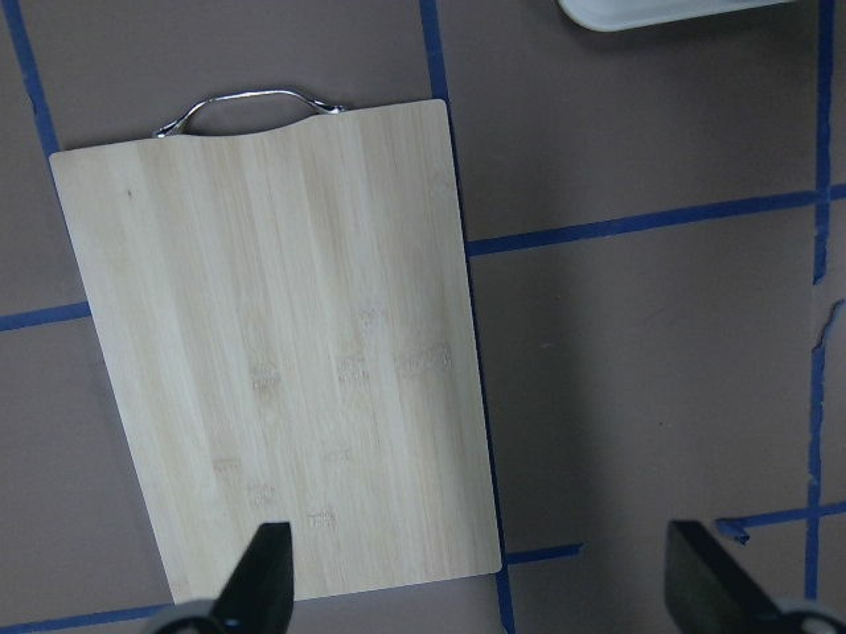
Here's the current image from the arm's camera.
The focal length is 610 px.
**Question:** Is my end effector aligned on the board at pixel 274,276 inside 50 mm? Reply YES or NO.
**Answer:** NO

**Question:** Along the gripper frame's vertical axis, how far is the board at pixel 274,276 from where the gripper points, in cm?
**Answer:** up 6.0

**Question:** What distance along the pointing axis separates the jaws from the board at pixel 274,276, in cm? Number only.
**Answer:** 23.6

